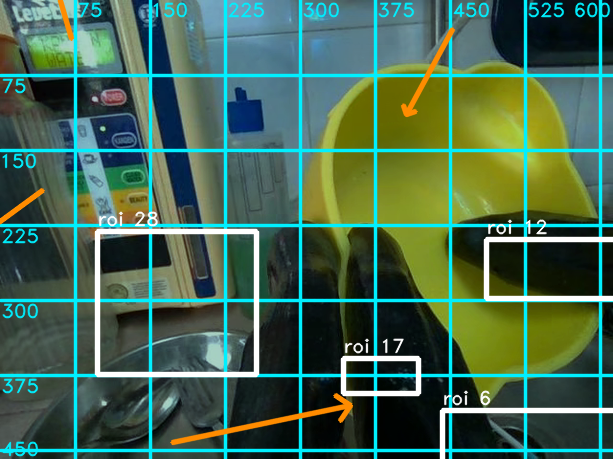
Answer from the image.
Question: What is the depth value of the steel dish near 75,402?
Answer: approx. 9.6 inches

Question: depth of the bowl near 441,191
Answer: approx. 7.1 inches

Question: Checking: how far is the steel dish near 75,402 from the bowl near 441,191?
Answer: approx. 10.0 inches

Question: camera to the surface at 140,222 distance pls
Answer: approx. 12.7 inches

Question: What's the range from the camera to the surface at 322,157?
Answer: approx. 4.1 inches

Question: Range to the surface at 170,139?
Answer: approx. 12.1 inches

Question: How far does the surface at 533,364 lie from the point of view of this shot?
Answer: approx. 4.7 inches

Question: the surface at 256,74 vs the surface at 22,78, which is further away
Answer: the surface at 256,74

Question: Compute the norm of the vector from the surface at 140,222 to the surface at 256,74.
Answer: approx. 9.9 inches

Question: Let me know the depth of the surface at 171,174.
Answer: approx. 12.4 inches

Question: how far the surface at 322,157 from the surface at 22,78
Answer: approx. 10.6 inches

